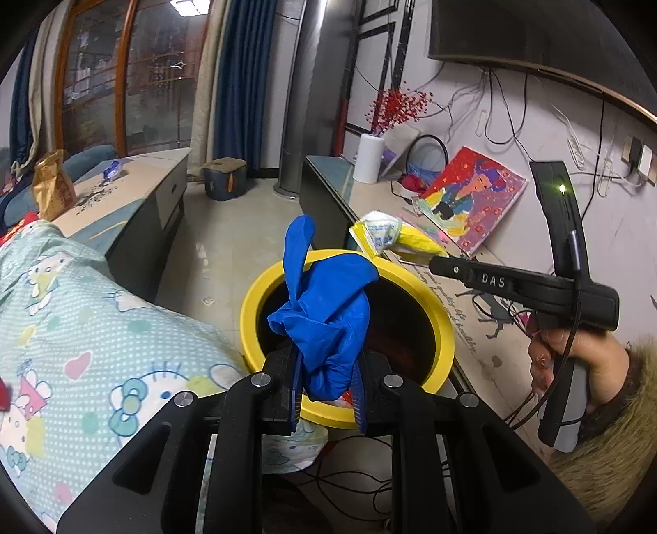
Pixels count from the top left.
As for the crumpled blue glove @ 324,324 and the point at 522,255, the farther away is the point at 522,255.
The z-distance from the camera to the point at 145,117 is 59.7 in.
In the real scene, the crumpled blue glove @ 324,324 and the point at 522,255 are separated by 29.4 in, point to point.
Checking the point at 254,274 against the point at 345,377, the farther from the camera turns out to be the point at 254,274.
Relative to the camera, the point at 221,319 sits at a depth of 34.7 in.
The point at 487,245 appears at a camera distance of 27.6 in.
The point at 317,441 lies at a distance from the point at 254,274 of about 37.5 in.
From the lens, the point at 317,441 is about 8.6 in away.
